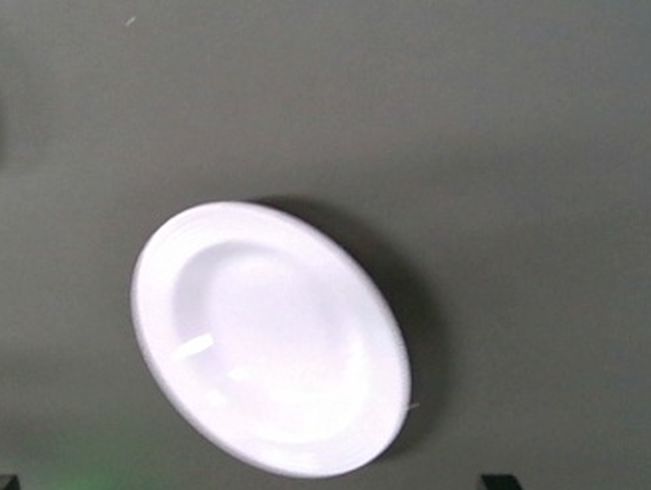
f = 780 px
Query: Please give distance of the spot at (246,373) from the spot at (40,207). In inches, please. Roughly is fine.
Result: about 9 in
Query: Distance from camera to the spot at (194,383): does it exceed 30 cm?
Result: yes
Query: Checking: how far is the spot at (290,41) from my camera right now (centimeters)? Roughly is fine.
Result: about 47 cm
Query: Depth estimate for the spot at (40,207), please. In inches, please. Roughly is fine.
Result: about 25 in
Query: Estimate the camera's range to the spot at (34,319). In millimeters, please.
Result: about 716 mm
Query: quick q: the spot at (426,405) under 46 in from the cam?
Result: yes
